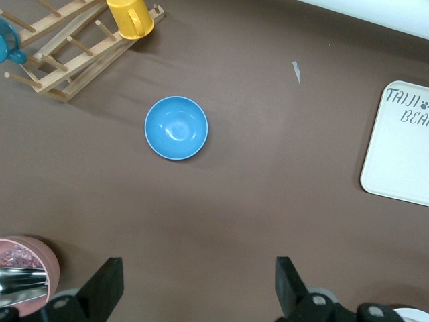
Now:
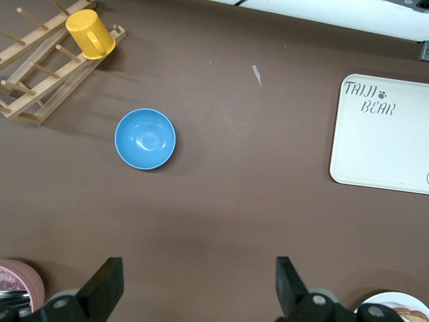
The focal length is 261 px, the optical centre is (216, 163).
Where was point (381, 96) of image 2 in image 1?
[424, 107]
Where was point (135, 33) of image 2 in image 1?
[173, 15]
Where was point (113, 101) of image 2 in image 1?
[144, 85]
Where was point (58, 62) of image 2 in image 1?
[91, 38]
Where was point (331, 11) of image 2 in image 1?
[385, 11]
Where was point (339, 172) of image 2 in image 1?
[370, 182]
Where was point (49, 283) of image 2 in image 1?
[65, 263]
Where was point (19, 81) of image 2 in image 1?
[49, 54]
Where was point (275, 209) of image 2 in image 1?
[299, 212]
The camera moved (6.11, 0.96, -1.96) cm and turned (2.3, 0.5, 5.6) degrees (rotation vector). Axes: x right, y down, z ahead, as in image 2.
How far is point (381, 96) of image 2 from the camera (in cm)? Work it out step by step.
Match in image 1: (424, 107)
Lens distortion: small
Corrected for the turn = (424, 107) rotated by (-2.3, -0.5, -5.6) degrees = (413, 99)
Shift in x = 413 - 381 = 32 px
Pixels from centre = 413 - 216 = 197 px
Depth = (focal length * move right - pixels from centre * move ahead) / shift = (261 * 6.11 - 197 * (-1.96)) / 32 = (1594.71 - (-386.12)) / 32 = 1980.83 / 32 = 61.9 cm
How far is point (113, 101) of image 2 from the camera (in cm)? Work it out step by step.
Match in image 1: (144, 85)
Lens distortion: small
Corrected for the turn = (144, 85) rotated by (-2.3, -0.5, -5.6) degrees = (136, 103)
Shift in x = 136 - 113 = 23 px
Pixels from centre = 136 - 216 = -80 px
Depth = (focal length * move right - pixels from centre * move ahead) / shift = (261 * 6.11 - (-80) * (-1.96)) / 23 = (1594.71 - 156.8) / 23 = 1437.91 / 23 = 62.5 cm
